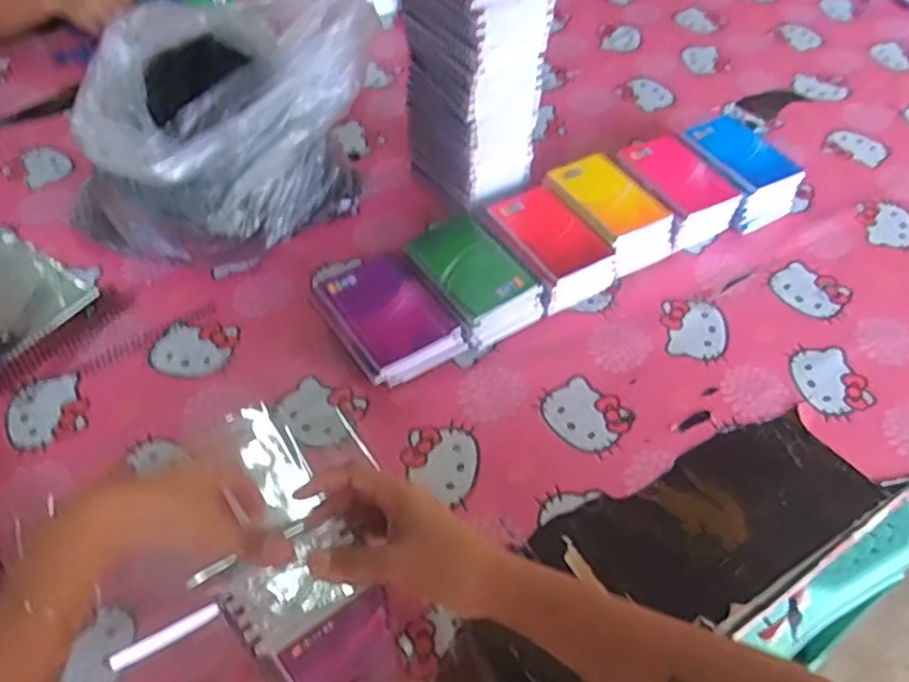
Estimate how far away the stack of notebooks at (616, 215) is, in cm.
82.0
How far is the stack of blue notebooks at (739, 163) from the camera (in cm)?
87.7
